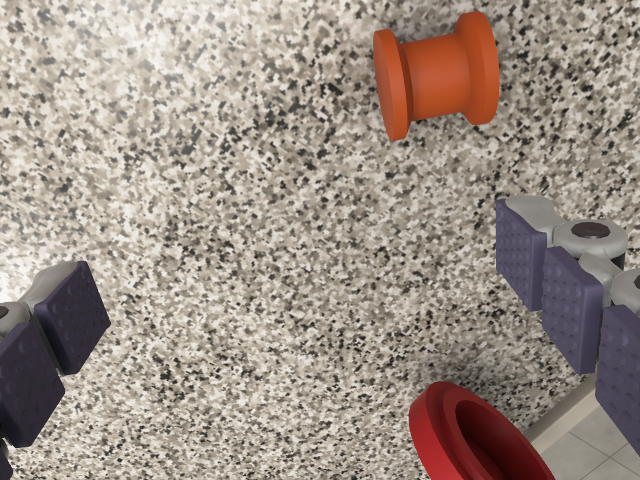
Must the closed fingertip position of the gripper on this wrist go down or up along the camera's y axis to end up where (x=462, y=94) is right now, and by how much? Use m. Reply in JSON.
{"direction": "up", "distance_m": 0.094}

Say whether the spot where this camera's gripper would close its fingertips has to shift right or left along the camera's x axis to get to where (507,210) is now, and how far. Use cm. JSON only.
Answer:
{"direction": "right", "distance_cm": 5.6}

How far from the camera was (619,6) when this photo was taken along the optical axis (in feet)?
1.13

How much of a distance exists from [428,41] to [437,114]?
44 mm

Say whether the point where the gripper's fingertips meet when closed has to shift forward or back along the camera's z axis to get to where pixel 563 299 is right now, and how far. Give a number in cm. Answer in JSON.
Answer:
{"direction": "back", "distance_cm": 4.1}

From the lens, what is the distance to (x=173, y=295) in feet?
1.40

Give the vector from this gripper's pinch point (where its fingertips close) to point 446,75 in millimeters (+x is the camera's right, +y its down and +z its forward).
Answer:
(82, -103, 154)

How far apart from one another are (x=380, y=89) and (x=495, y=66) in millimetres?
78

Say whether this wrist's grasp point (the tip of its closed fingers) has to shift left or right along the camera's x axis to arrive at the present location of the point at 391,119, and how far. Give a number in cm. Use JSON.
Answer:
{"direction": "right", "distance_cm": 5.1}

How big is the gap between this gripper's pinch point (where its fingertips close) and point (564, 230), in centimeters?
7.1

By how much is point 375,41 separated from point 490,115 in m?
0.09

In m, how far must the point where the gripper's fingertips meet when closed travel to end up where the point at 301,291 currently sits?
0.28

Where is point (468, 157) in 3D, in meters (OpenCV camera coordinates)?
(0.111, -0.062, 0.385)

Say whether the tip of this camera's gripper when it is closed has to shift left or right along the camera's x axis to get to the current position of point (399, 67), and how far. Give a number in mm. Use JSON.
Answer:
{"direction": "right", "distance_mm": 53}

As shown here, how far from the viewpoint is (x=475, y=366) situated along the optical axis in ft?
1.54

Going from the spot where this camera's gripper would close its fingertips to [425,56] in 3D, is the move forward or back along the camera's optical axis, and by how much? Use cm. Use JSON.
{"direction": "forward", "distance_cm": 15.5}

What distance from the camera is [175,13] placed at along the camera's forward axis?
33.6 centimetres

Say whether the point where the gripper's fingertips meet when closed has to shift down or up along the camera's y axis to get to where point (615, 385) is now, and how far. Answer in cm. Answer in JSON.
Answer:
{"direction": "down", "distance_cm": 1.9}

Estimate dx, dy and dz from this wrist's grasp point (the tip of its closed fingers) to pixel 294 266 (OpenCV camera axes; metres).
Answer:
(-0.013, 0.015, 0.270)

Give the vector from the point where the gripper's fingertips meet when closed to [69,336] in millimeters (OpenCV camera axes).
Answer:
(-57, 18, -17)
